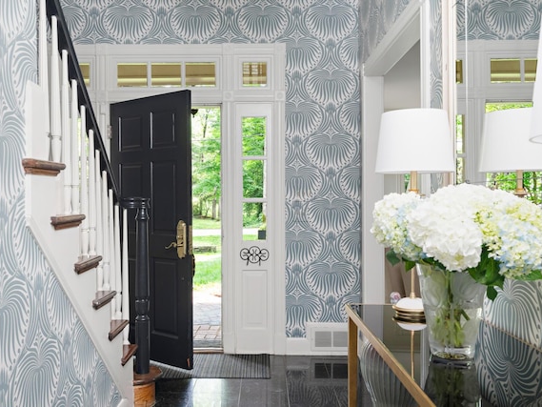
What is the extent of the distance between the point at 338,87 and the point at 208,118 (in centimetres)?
571

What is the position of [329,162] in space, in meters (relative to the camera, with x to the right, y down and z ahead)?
(0.51, -0.36, 4.90)

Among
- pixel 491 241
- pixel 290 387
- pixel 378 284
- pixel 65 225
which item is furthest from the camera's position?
pixel 378 284

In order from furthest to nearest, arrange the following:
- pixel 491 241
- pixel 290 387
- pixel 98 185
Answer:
pixel 290 387
pixel 98 185
pixel 491 241

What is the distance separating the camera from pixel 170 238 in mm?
4417

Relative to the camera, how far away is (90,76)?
16.0ft

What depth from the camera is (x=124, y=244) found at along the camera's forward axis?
3.29 metres

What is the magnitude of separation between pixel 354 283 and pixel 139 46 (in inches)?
110

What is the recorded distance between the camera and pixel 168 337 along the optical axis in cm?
441

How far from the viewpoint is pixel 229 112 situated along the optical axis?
4.80 m

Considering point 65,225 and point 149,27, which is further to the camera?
point 149,27

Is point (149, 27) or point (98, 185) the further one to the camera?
point (149, 27)

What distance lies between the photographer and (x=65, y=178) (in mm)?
2326

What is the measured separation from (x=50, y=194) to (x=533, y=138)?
169 cm

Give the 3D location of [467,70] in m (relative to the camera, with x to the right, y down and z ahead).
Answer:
(0.78, -0.53, 2.23)

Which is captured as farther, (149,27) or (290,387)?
(149,27)

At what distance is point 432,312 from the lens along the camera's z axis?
150 cm

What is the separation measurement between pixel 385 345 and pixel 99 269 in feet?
5.69

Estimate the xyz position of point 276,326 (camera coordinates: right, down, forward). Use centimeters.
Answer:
(5, 107, 486)

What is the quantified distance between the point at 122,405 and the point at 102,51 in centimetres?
309

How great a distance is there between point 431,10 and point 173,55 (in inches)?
103

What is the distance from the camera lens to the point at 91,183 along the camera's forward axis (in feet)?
9.02

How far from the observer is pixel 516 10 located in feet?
5.63
